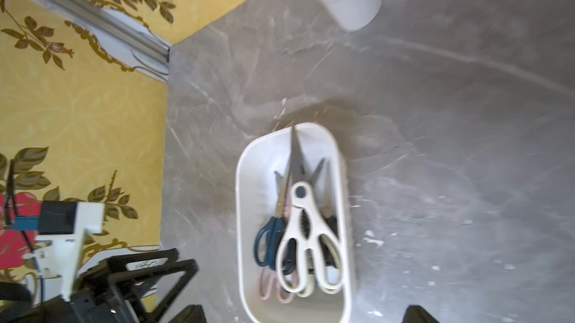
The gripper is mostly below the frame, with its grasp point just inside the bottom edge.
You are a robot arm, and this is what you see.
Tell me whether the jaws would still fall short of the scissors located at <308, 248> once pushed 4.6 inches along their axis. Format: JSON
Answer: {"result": true}
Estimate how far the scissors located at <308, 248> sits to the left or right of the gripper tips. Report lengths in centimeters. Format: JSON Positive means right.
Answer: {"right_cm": 1.3}
